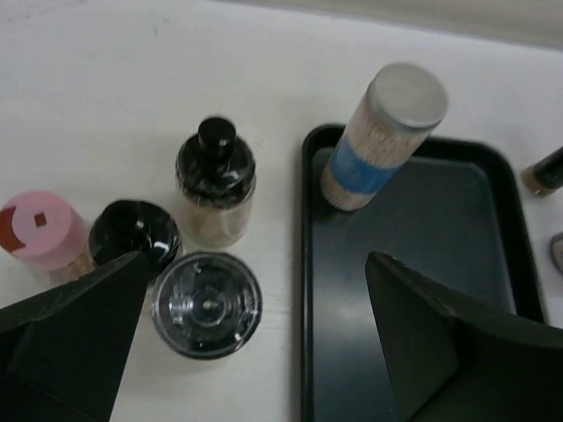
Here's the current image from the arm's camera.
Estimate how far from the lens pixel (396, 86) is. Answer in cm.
Approximately 28.7 centimeters.
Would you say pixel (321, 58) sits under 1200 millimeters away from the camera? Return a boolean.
True
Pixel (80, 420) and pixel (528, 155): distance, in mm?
Approximately 540 millimeters.
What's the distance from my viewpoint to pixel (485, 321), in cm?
Approximately 8.0 centimeters.
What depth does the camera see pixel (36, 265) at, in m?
Approximately 0.253 meters.
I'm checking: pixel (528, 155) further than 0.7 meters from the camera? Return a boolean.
False
